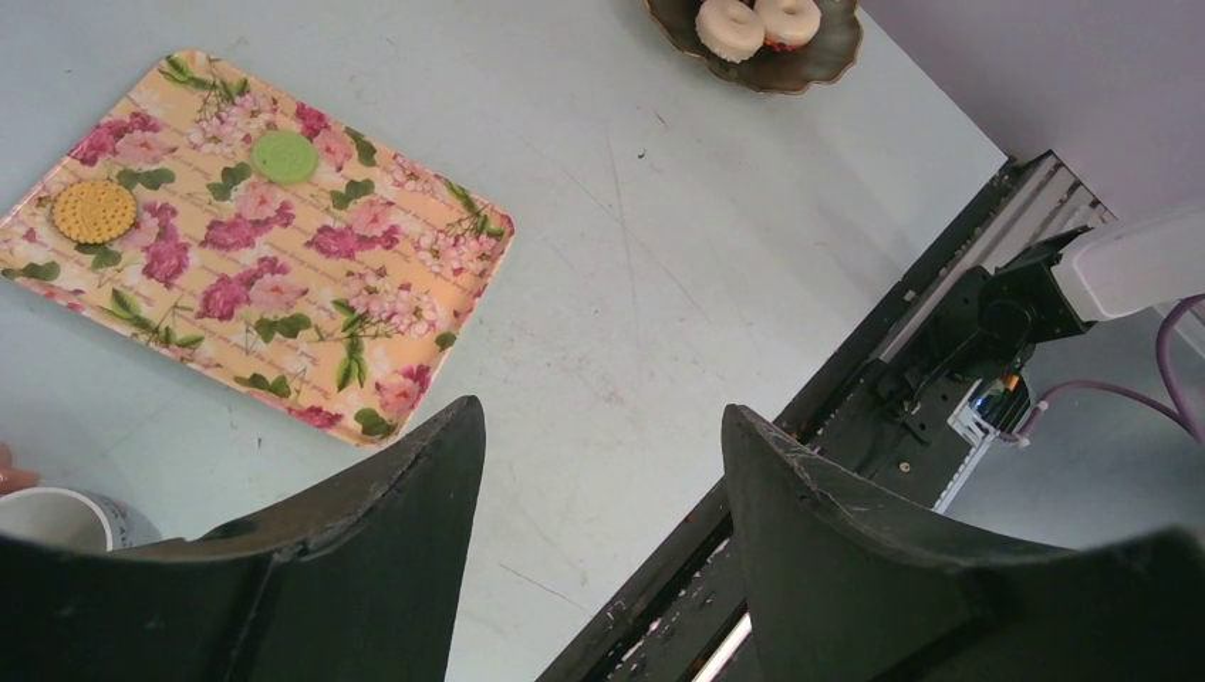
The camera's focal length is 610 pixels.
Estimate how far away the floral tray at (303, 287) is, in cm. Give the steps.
Physical size ≈ 29.5 cm
Edge pixels: (74, 148), (452, 344)
Size in pixels = √((452 − 74)² + (344 − 148)²) = 426 px
Distance from the camera = focal length × physical size / size in pixels = 610 × 29.5 / 426 = 42.2 cm
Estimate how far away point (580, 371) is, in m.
0.49
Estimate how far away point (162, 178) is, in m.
0.45
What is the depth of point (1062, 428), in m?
0.59
